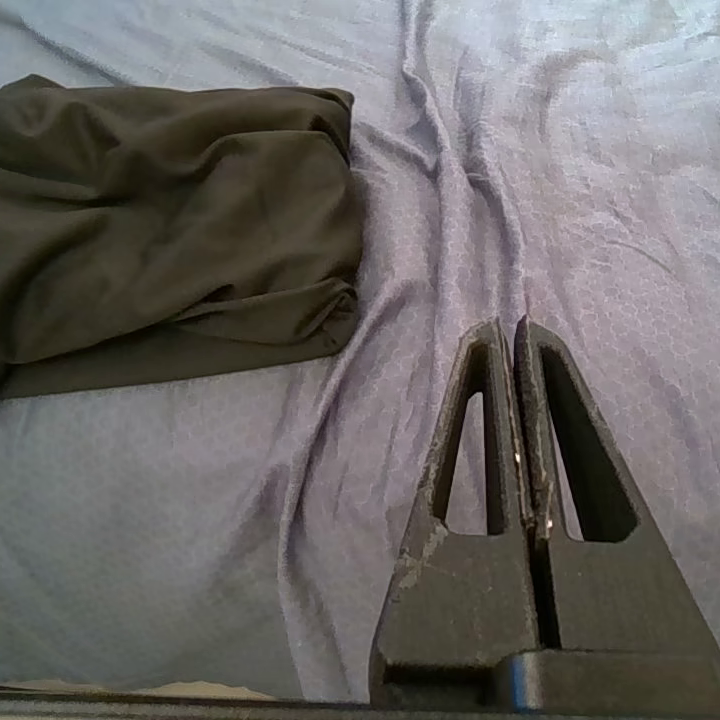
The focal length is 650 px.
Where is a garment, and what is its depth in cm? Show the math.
Pixel: (71, 220)
Opposite edges: (67, 88), (95, 388)
Size in the image = √((95 - 67)² + (388 - 88)²) = 301 px
True size ≈ 15.5 cm
Depth = focal length × true size / size in the image = 650 × 15.5 / 301 = 33.5 cm
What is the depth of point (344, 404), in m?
0.30
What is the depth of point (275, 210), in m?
0.32
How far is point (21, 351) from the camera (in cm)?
30.0
